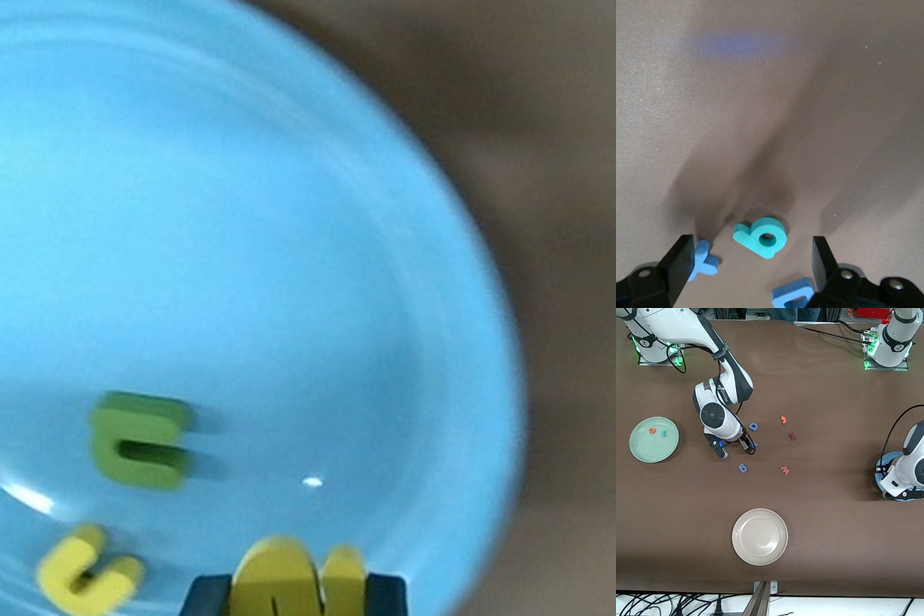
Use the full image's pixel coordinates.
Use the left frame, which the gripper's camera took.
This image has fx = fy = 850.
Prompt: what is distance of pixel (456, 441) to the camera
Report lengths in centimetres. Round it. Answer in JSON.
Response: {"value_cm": 19}

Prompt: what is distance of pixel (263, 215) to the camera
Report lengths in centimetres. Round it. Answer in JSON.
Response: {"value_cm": 19}

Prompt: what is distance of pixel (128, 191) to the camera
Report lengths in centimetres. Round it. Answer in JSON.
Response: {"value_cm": 19}

